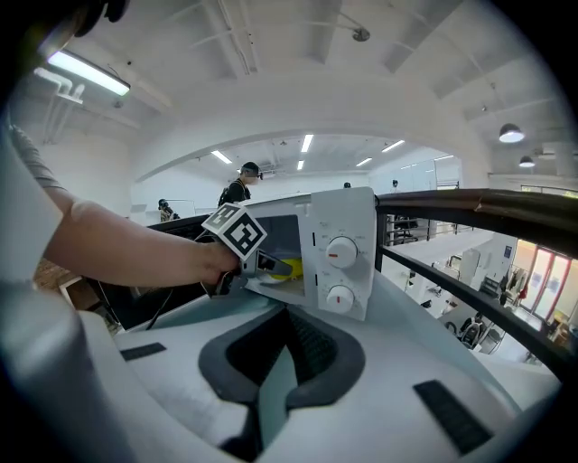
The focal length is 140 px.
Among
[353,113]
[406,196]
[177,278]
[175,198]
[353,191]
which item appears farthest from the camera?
[175,198]

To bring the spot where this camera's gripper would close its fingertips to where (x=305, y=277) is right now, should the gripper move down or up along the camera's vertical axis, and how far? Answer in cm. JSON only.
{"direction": "down", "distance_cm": 3.0}

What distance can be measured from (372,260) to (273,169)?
17.208 ft

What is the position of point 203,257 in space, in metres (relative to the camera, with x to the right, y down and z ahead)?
(-0.142, 0.036, 0.203)

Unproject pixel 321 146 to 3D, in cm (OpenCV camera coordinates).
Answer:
(95.6, -267.0, 366.1)

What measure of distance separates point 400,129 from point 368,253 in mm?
3052

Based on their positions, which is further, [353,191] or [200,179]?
[200,179]

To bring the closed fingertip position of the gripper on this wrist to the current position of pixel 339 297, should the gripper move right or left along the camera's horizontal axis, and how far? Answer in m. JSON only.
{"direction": "right", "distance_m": 0.079}

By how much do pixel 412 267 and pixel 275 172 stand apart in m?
5.197

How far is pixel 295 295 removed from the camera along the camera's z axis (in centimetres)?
29.5

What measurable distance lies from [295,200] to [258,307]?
10.85 inches

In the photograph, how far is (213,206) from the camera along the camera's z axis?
4640mm

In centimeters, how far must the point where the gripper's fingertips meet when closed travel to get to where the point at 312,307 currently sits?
20.6

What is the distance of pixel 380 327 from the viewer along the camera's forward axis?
208 mm

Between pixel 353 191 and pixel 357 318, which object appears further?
pixel 357 318

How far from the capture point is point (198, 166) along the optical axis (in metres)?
3.770

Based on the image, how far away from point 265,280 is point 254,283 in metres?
0.032

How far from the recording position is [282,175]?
4987mm

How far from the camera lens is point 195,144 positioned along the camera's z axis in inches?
65.98

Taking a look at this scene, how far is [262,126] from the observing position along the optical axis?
1635 mm

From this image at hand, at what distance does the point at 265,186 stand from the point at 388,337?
521.0cm

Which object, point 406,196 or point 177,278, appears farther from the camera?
point 406,196

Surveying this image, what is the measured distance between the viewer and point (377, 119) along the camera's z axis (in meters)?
1.611

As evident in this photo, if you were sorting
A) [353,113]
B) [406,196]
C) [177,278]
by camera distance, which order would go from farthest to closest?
1. [353,113]
2. [406,196]
3. [177,278]

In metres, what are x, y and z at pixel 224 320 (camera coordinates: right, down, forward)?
(-0.155, 0.204, 0.277)

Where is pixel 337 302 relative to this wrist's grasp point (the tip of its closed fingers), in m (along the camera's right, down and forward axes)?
(0.077, 0.046, 0.077)

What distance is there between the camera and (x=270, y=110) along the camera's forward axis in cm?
156.9
